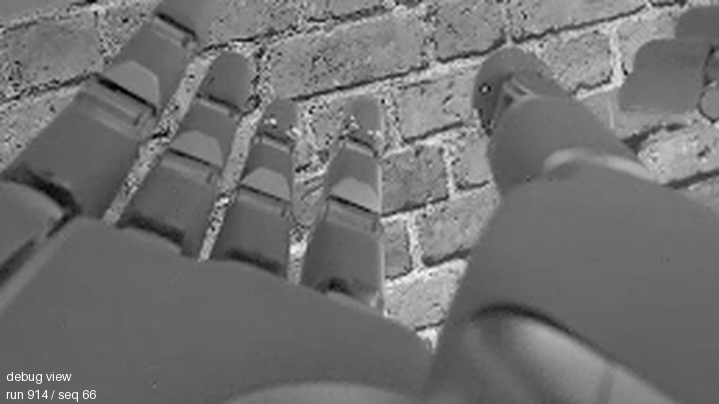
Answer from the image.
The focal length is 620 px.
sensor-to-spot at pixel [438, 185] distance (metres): 0.712
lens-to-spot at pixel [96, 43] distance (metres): 0.573
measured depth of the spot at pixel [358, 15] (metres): 0.646
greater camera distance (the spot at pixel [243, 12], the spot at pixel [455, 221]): spot at pixel [455, 221]
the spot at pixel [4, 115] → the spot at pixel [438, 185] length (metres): 0.457
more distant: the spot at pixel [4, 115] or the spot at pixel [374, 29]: spot at pixel [374, 29]
